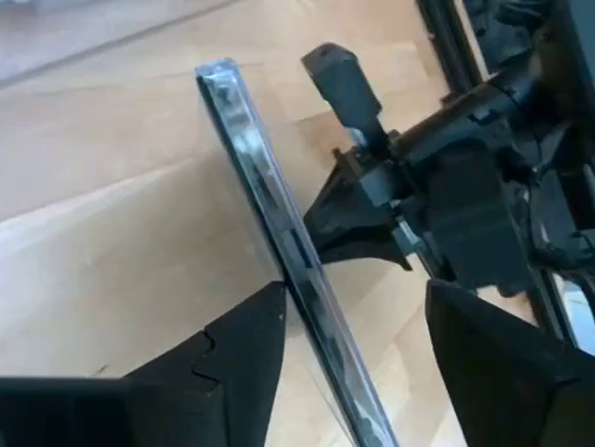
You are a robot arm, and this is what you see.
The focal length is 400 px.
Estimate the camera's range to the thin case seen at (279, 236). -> 0.123 m
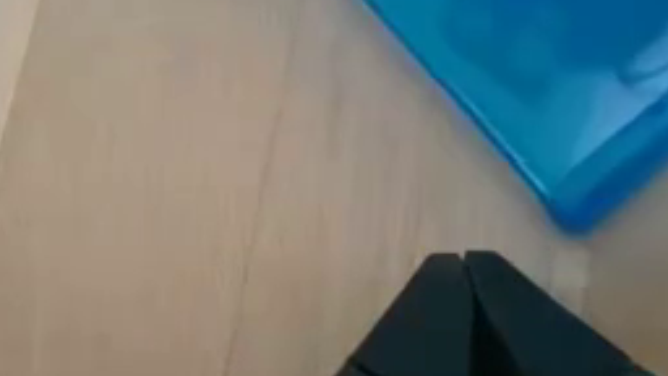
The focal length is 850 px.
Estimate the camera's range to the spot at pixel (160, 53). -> 0.114 m
